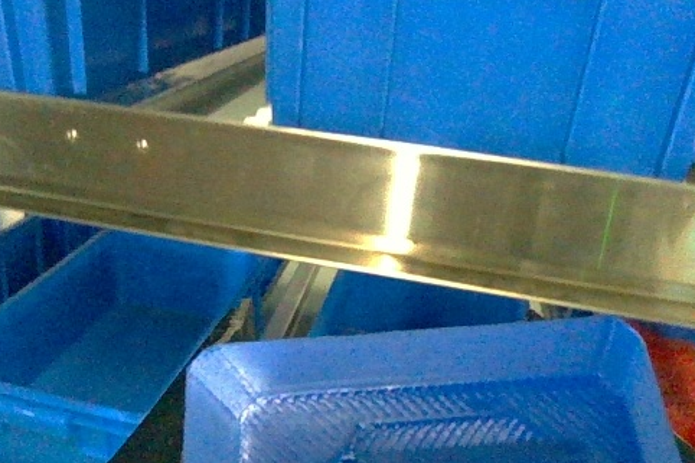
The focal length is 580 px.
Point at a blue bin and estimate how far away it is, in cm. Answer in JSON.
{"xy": [506, 430], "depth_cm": 6.5}
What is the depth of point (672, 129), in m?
0.387
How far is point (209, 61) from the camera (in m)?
0.622
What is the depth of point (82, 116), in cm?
41.5
